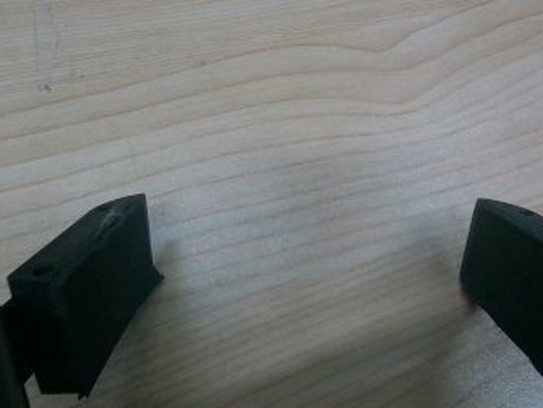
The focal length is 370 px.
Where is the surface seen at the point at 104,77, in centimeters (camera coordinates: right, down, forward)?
(-6.0, -4.5, 13.2)

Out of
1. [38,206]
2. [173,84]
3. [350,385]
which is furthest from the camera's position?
[173,84]

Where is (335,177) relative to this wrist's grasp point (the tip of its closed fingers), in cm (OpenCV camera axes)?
(0.9, -1.6, 0.0)

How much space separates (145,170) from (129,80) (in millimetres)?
39

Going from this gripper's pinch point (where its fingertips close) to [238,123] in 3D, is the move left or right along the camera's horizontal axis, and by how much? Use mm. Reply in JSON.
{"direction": "left", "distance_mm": 21}

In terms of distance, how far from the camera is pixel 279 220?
0.107 metres

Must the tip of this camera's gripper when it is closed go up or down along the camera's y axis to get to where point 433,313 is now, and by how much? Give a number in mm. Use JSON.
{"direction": "down", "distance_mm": 21}

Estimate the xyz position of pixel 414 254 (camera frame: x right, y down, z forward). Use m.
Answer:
(0.040, 0.014, 0.103)

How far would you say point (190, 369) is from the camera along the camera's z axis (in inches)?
3.55

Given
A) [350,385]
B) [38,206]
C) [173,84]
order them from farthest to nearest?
1. [173,84]
2. [38,206]
3. [350,385]

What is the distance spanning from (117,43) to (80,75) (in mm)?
19

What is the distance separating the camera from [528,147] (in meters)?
0.118

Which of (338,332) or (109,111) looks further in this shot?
(109,111)

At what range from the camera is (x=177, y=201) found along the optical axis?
11.0cm

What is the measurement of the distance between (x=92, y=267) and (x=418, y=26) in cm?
14.3

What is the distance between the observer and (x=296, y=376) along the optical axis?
0.293ft

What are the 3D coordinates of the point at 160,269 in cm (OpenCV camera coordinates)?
(-3.0, 1.8, 10.1)

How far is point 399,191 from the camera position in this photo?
11.2 cm

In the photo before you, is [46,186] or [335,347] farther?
[46,186]

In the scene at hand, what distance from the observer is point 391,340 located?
9.3cm

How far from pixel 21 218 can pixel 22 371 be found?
6.1 centimetres

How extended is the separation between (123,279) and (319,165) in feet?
0.216

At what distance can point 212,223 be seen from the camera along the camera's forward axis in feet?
0.351

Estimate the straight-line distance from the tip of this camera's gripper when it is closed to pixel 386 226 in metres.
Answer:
0.024

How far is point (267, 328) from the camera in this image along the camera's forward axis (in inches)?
3.71

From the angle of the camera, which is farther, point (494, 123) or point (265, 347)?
point (494, 123)
